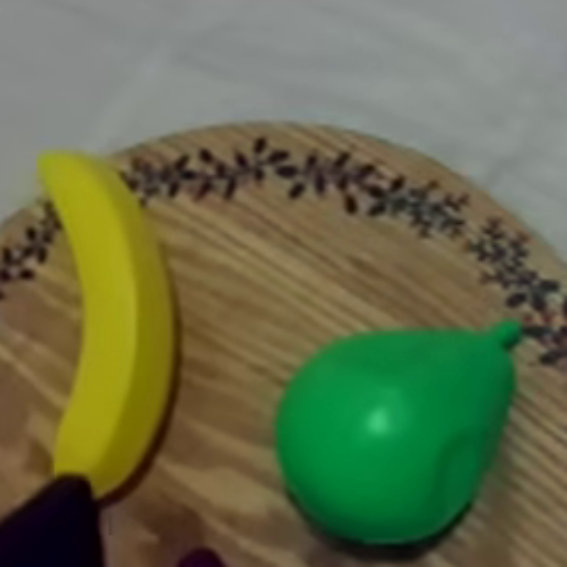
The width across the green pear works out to 75 mm.
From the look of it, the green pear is 263 mm from the camera.
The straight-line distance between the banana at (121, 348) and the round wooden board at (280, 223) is 87 mm.
